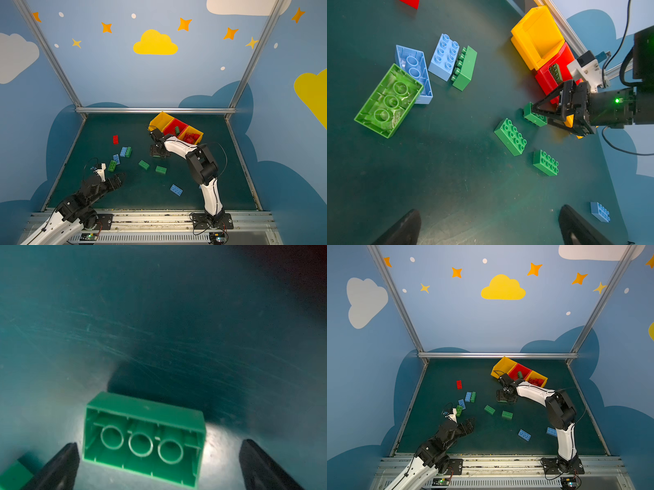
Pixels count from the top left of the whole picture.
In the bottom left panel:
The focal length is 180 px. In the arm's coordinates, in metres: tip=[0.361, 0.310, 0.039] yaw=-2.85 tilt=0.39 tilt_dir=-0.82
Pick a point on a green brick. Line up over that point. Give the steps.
Green brick: at (145, 439)
Where the gripper would land: (149, 452)
Offset right in the image ≈ -0.004 m
Offset up in the image ≈ 0.005 m
Image right, in the arm's axes = (cos(yaw), sin(yaw)) = (cos(-2.85), sin(-2.85)) = (-0.958, -0.287)
Image up, in the arm's axes = (-sin(yaw), cos(yaw)) = (0.287, -0.958)
Move = offset right * image right + offset up * image up = -0.004 * (-0.958, -0.287) + 0.005 * (0.287, -0.958) = (0.005, -0.004) m
Goal = tip + move = (0.361, 0.310) + (0.005, -0.004) = (0.366, 0.306) m
Distance to move = sqrt(0.005^2 + (-0.004)^2) = 0.006 m
Lined up to begin with (within 0.02 m)? 0.006 < 0.02, so yes
